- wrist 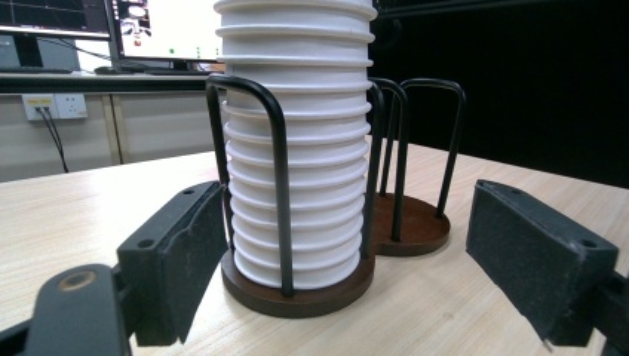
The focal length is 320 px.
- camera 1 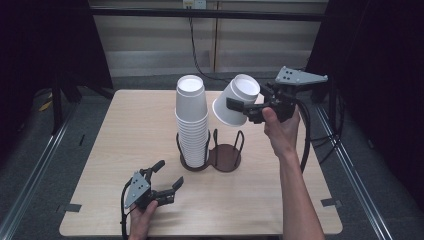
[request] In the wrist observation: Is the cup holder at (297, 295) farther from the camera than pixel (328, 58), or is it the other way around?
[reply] Farther: the cup holder at (297, 295)
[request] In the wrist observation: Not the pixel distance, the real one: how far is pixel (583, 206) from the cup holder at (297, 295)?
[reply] Around 352 mm, point to point.
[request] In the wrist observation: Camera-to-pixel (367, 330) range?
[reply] Approximately 178 mm.
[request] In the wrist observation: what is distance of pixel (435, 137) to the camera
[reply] Approximately 1151 mm.
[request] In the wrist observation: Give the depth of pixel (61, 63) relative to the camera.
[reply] It's roughly 1468 mm from the lens.
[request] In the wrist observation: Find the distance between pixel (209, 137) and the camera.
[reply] The camera is 1563 mm from pixel (209, 137).
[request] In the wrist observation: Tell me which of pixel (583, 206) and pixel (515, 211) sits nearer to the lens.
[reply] The nearer one is pixel (515, 211).
